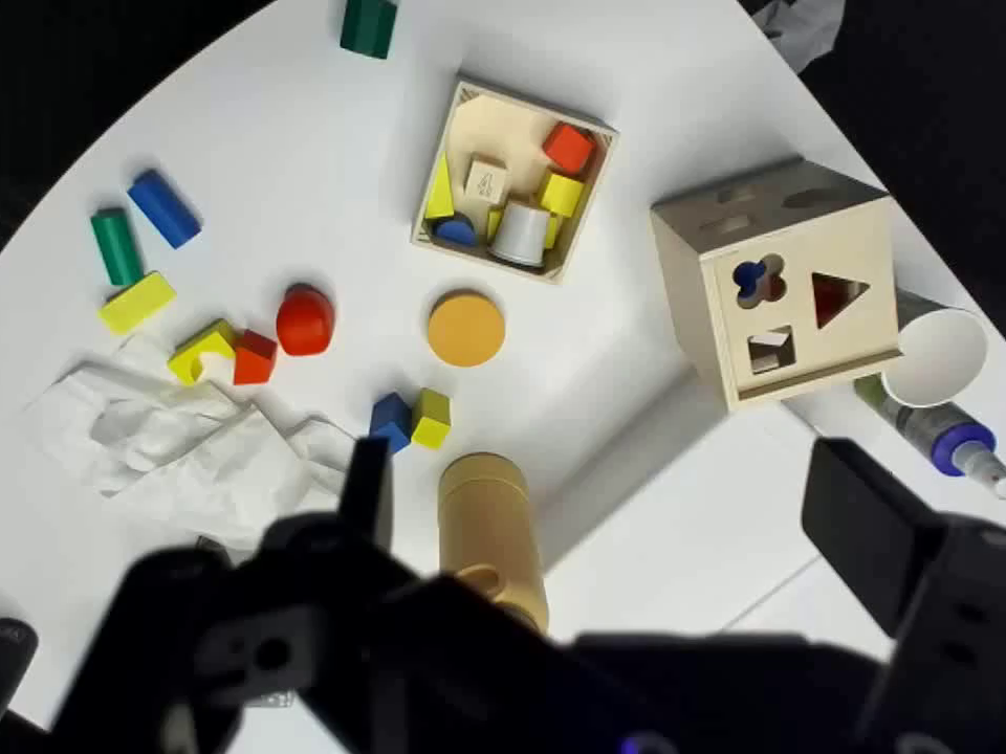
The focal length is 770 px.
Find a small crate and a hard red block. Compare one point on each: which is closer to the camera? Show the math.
Small crate: pixel (773, 242), depth ≈ 56.5 cm
Hard red block: pixel (257, 349), depth ≈ 70.3 cm
Depths: 56.5 < 70.3
Closer to the camera: small crate
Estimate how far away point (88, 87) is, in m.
1.374
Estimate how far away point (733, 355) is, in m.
0.609
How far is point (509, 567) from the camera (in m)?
0.654
